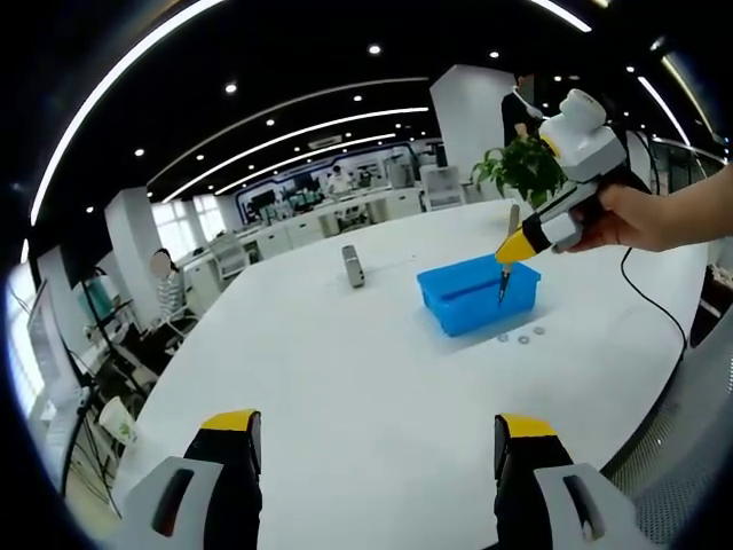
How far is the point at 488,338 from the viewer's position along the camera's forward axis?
0.297m

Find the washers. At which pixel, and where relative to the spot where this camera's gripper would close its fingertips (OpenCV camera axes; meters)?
[521,338], offset (0.182, -0.006, 0.161)

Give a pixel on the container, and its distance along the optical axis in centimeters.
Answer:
[470, 303], 29.6 centimeters

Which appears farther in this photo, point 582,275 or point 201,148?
point 201,148

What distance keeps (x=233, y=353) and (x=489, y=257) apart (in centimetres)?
51.8

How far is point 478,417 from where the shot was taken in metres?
0.203

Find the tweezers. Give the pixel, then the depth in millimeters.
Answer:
(503,284), 251 millimeters

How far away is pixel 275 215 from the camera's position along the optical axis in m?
4.914

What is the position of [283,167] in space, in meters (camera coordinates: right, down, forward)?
(-2.201, -2.972, 4.586)

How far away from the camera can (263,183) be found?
4.700 meters

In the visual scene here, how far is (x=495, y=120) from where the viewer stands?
81.71 inches

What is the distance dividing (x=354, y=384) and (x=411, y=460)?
12.5 cm

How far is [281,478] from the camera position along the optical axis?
0.179 meters

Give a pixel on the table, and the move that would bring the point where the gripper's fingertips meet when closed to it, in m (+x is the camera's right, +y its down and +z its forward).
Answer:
(345, 378), offset (-0.049, 0.044, 0.181)

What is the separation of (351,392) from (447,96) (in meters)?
4.019

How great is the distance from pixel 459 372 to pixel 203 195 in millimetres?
6737

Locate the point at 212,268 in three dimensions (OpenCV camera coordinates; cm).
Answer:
(-214.4, -38.7, 253.0)

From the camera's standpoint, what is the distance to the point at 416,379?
0.269 meters

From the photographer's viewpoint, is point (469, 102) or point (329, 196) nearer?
point (469, 102)

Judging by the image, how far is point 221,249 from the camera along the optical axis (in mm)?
2442

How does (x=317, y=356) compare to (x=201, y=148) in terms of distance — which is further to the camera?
(x=201, y=148)
